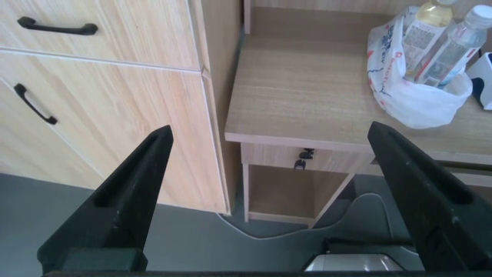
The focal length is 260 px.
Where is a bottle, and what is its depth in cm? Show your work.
Position in the image: (443, 64)
Edges: (443, 36), (470, 58)
Apparent span = √((470 - 443)² + (58 - 36)²) = 35 px
Physical span ≈ 5.8 cm
Depth = focal length · physical span / apparent span = 260 · 5.8 / 35 = 43.1 cm
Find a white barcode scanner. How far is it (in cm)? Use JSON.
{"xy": [479, 71], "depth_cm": 55.2}
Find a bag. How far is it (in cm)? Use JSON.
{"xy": [423, 105], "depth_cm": 46.1}
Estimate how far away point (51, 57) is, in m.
0.46
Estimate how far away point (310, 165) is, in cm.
59.8
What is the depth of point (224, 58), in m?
0.55
